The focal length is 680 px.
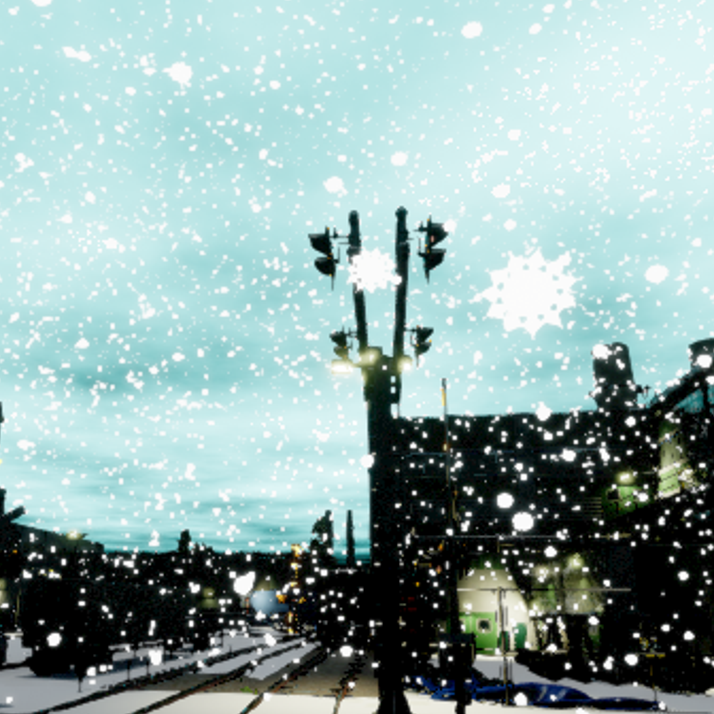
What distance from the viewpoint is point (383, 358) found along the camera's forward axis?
1821 cm

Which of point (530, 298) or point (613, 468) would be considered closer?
point (530, 298)

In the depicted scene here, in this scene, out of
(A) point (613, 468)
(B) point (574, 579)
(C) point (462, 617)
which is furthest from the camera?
(A) point (613, 468)

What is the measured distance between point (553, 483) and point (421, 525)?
8.71m

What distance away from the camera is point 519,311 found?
1.45 meters

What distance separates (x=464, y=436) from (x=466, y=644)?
103ft

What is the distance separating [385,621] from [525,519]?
1098 cm

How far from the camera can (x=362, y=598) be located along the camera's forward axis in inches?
1672

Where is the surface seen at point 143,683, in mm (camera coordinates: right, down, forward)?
(-6758, 10386, 19907)

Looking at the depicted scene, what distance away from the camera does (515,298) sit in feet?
4.80

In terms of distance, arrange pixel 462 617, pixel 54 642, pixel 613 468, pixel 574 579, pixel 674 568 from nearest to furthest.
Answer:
pixel 54 642
pixel 674 568
pixel 574 579
pixel 462 617
pixel 613 468

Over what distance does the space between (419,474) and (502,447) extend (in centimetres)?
562

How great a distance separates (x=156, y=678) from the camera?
21.1m

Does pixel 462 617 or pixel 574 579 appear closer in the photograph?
pixel 574 579

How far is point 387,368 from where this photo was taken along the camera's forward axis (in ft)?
59.6

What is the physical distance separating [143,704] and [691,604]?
21.2 m

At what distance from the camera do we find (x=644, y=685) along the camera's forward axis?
25.4m

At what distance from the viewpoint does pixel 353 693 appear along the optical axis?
65.7 ft

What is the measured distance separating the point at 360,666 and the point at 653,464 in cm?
2380

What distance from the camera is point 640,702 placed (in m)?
18.0

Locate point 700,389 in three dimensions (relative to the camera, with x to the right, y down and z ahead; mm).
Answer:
(17574, 2061, 38411)

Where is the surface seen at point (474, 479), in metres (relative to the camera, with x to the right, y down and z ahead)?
(7.38, 8.23, 45.07)
